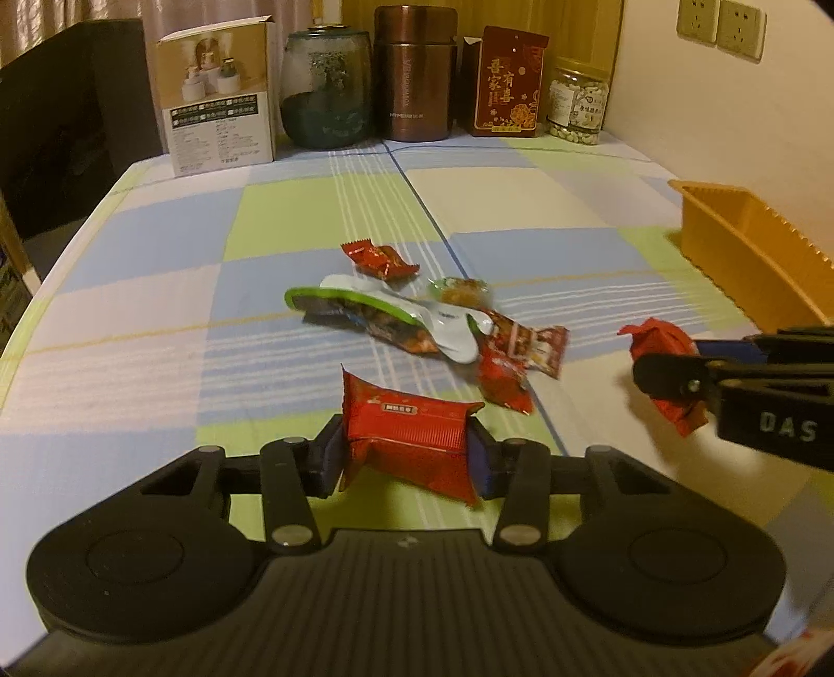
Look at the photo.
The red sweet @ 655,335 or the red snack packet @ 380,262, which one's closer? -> Should be the red sweet.
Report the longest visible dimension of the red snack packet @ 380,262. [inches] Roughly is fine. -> close to 2 inches
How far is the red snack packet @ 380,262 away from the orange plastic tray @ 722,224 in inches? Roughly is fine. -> 11 inches
